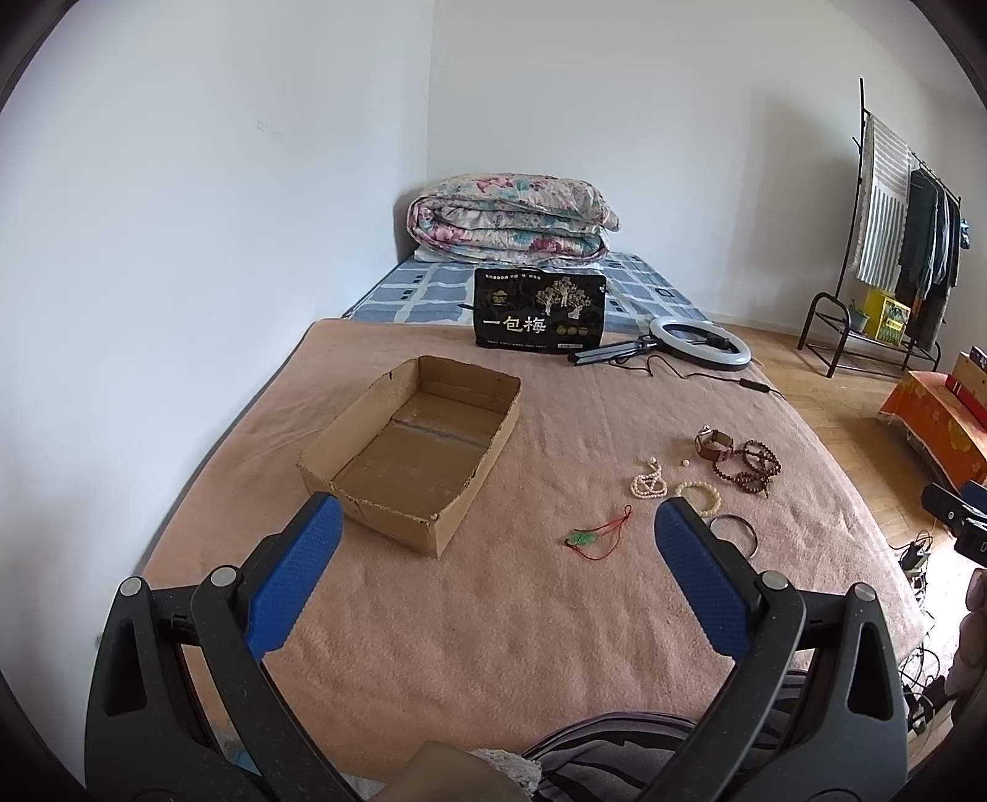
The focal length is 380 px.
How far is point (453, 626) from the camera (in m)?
0.280
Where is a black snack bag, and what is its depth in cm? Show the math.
Pixel: (525, 307)
Edges: (474, 305), (603, 316)
Apparent span = √((603 - 474)² + (316 - 305)²) = 129 px
Physical span ≈ 23.5 cm
Distance from the camera = focal length · physical span / apparent span = 380 · 23.5 / 129 = 69.2 cm
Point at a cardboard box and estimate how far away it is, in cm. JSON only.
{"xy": [406, 461], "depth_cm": 44.1}
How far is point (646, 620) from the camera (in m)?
0.278
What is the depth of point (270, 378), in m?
0.592
